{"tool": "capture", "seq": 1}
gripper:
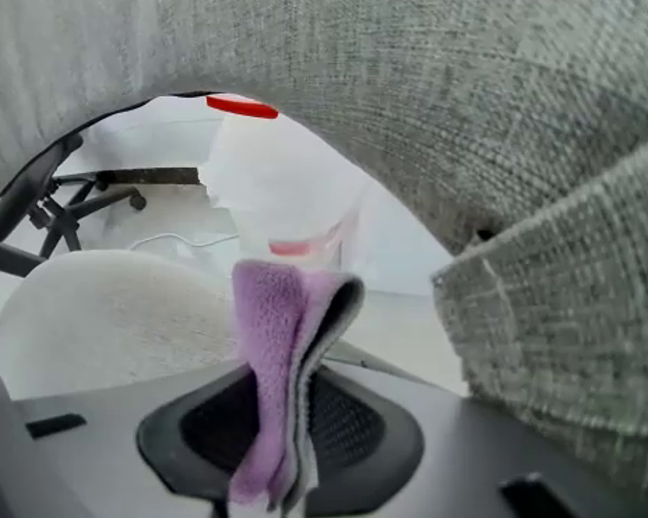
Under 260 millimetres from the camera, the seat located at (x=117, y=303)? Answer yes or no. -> Yes
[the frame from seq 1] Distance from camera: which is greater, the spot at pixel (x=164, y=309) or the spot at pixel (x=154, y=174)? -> The spot at pixel (x=154, y=174)
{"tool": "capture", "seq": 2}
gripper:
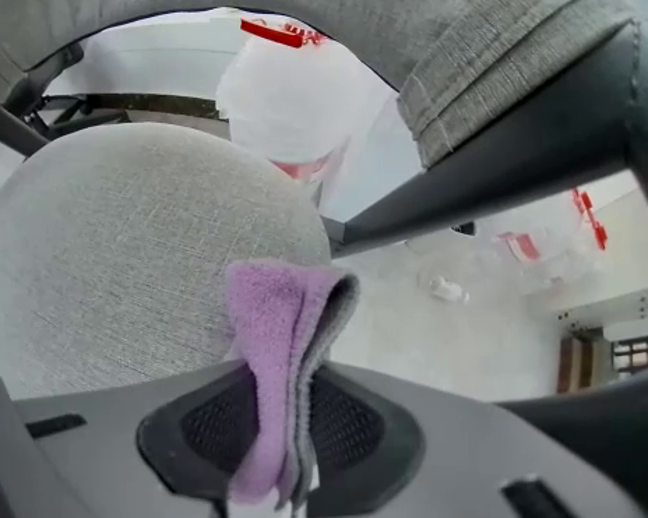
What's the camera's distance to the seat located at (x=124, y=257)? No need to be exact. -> 109 millimetres
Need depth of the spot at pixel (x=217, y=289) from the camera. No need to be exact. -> 127 millimetres
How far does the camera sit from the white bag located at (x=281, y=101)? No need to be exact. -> 299 millimetres
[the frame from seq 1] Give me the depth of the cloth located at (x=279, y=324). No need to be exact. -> 86 millimetres
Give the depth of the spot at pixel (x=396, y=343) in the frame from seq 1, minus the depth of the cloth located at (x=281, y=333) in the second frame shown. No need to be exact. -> 504 millimetres
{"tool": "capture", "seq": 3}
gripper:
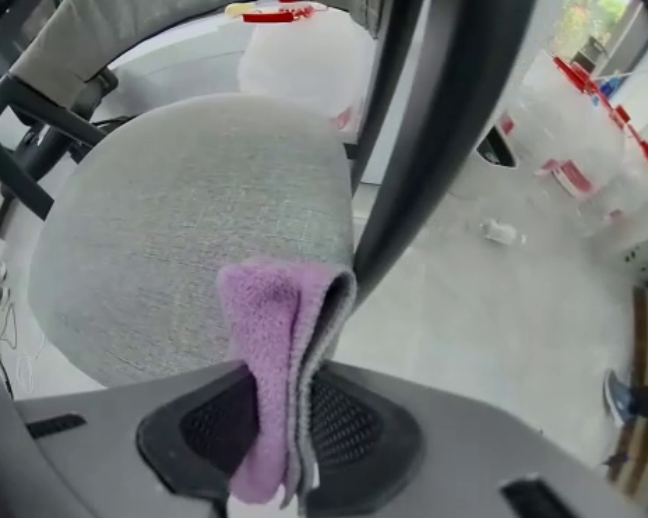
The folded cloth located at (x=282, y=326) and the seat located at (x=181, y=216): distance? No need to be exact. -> 133 millimetres
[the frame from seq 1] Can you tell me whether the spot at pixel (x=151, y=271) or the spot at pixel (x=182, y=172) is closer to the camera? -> The spot at pixel (x=151, y=271)
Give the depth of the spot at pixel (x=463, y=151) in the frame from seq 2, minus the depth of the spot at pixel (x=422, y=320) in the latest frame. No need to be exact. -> -488 millimetres
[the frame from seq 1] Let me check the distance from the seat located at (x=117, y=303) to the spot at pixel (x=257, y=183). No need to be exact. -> 234 millimetres
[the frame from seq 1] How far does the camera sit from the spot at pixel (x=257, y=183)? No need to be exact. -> 285 millimetres
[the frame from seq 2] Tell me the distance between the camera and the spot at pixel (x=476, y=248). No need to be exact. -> 894 millimetres
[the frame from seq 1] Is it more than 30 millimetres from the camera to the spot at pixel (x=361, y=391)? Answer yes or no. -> Yes
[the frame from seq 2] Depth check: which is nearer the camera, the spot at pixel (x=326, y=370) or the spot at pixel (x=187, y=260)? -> The spot at pixel (x=326, y=370)
